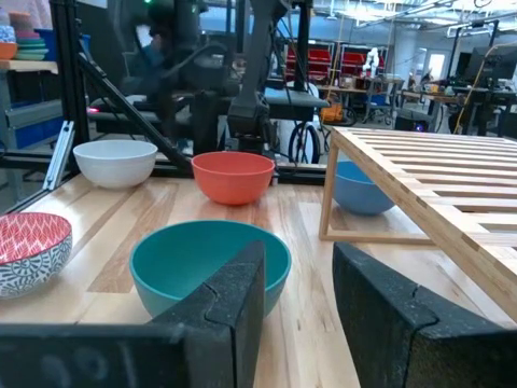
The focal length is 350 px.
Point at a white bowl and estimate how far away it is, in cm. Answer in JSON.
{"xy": [115, 162], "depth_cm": 61.5}
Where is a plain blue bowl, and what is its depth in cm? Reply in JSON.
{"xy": [184, 251], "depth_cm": 37.7}
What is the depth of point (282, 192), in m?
0.711
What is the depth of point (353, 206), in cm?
60.7
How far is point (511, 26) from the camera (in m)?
4.135
